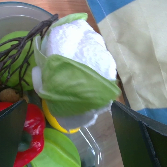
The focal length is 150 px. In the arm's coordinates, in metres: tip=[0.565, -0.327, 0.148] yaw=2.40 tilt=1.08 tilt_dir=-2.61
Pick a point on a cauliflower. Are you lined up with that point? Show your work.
Cauliflower: at (76, 45)
Spot straight below the gripper: (68, 104)
Gap right in the image ≈ -0.009 m (measured in the arm's xy plane; from this camera angle, the point appears right of the landing spot)
Gap up in the image ≈ 0.049 m
Image right, in the arm's axes = (cos(yaw), sin(yaw)) = (cos(2.40), sin(2.40)) = (-0.737, 0.675)
Image up, in the arm's axes = (-sin(yaw), cos(yaw)) = (-0.675, -0.737)
Move = gap right × image right + gap up × image up = -0.009 × (-0.737, 0.675) + 0.049 × (-0.675, -0.737) = (-0.026, -0.042) m
New position = tip + move = (0.565, -0.327) + (-0.026, -0.042) = (0.539, -0.369) m
Length of the move = √((-0.026)² + (-0.042)²) = 0.049 m
Lined up (within 0.02 m)? 0.049 ≥ 0.02, so no
